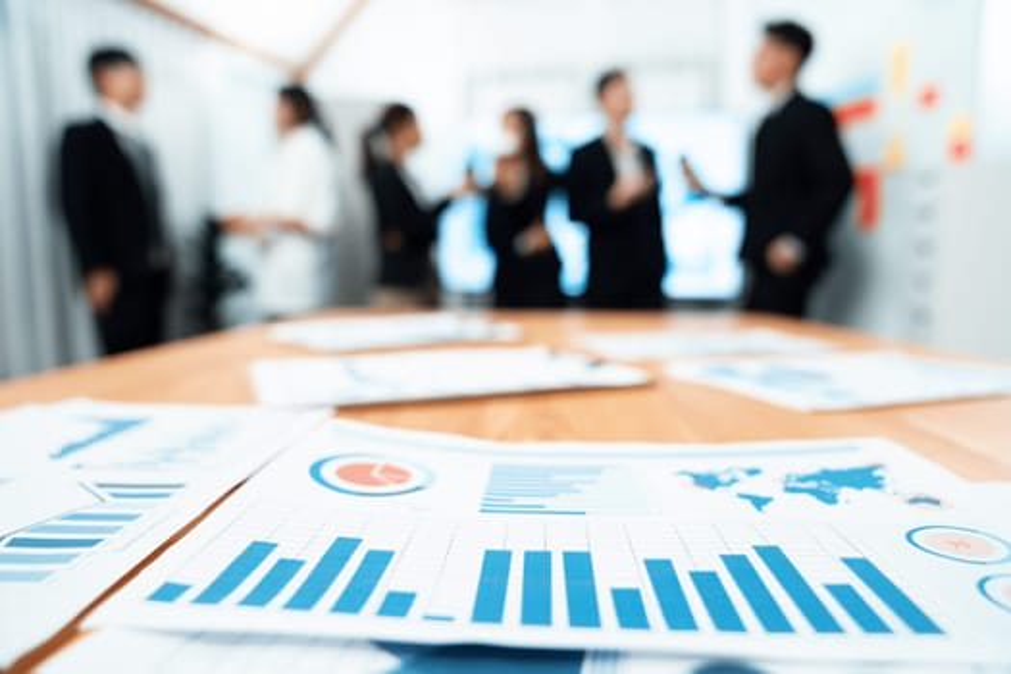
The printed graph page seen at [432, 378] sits 73.9 cm from the camera.
